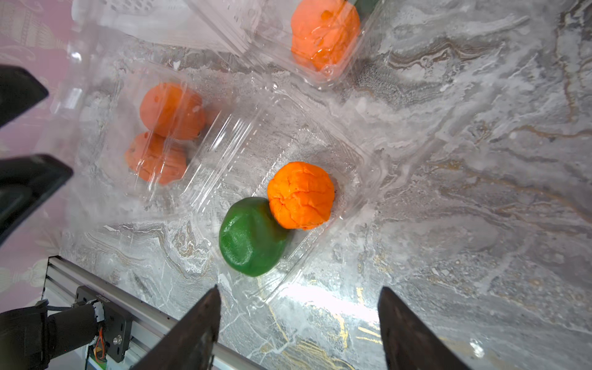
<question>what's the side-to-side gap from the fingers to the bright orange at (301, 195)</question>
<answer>Right: 0.4 centimetres.</answer>
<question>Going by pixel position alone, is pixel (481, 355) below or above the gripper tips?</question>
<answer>Below.</answer>
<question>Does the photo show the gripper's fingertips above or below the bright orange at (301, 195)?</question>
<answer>Below.</answer>
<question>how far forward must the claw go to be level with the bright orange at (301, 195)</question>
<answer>Roughly 9.8 centimetres.</answer>
